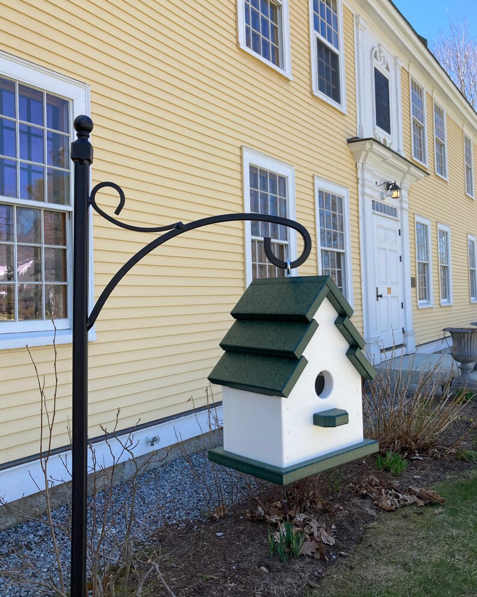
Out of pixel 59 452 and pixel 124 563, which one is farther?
pixel 59 452

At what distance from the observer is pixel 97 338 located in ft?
13.7

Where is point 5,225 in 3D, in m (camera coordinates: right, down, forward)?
(-1.64, -0.51, 3.58)

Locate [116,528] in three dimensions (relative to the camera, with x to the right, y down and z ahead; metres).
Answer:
(-0.79, 1.49, 3.31)

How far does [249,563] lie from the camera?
274 centimetres

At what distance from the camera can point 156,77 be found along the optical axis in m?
4.83

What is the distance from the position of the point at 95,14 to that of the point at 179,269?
2.31 m

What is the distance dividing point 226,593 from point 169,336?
2763mm

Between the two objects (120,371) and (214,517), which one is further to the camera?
(120,371)

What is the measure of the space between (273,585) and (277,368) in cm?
143

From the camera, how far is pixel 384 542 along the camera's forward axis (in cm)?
302

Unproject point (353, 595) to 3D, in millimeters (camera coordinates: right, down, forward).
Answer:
(557, 1438, 2477)

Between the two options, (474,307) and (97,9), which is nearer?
(97,9)

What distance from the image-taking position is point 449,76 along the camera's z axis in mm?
12898

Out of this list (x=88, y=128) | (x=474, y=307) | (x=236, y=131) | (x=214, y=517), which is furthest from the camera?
(x=474, y=307)

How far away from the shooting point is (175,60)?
16.6ft

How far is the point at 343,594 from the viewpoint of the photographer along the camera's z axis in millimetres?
2484

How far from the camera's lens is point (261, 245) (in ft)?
20.8

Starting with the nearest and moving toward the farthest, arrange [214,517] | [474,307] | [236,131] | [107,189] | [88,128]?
[88,128] → [214,517] → [107,189] → [236,131] → [474,307]

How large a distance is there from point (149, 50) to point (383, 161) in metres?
5.68

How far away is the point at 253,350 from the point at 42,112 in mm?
2972

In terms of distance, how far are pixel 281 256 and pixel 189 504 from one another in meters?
3.68

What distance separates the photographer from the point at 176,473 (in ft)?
14.5
